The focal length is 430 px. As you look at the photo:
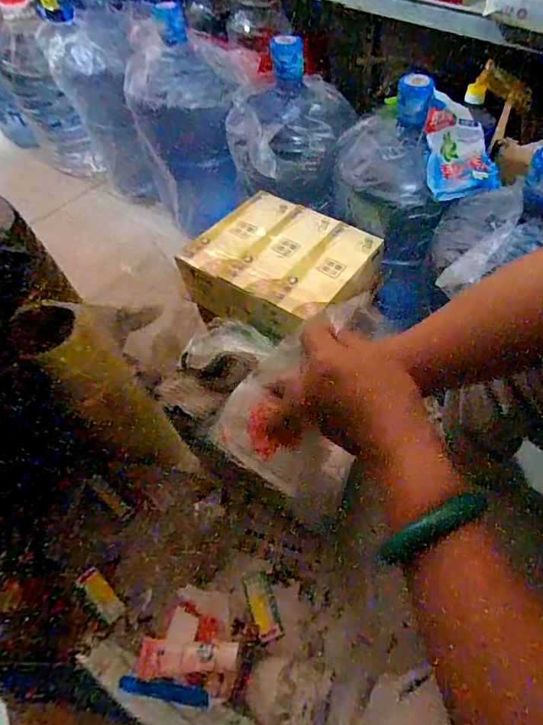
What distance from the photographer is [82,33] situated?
3.368 feet

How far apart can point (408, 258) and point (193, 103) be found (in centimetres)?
59.7

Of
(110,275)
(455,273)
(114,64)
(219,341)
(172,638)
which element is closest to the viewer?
(455,273)

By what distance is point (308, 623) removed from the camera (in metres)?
0.675

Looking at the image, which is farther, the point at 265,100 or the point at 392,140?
the point at 265,100

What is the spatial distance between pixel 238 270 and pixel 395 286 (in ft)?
0.844

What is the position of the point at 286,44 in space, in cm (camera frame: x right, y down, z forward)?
(3.4, -56.9, 74.0)

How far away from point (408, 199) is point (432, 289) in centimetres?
18.6

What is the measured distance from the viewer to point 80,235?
4.267ft

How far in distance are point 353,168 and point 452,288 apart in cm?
30.2

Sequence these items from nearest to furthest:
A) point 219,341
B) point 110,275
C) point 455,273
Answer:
1. point 455,273
2. point 219,341
3. point 110,275

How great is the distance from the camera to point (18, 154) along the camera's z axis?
2.100 m

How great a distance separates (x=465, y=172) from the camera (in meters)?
0.636

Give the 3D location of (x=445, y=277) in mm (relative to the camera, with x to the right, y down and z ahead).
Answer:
(245, -119, 553)

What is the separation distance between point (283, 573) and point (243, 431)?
36.5 centimetres

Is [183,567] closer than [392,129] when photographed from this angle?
No

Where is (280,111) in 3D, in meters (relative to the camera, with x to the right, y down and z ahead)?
(0.026, -0.450, 0.750)

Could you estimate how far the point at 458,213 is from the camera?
59.4cm

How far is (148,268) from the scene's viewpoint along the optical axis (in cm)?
132.2

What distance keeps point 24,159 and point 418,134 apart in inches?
79.64

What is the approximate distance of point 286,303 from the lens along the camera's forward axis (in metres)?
0.668

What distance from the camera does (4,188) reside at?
2.303 m
